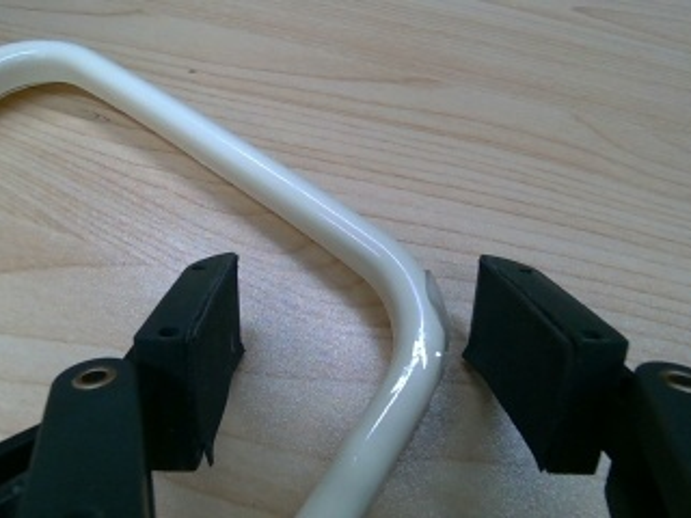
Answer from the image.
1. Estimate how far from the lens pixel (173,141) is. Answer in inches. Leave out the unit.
5.2
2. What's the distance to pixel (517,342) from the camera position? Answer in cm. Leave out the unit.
7.9
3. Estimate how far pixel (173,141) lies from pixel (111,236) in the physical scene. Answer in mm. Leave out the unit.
32
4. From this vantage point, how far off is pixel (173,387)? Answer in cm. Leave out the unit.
6.5
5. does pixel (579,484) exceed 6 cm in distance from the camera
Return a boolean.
true
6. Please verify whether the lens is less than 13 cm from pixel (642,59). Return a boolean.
false
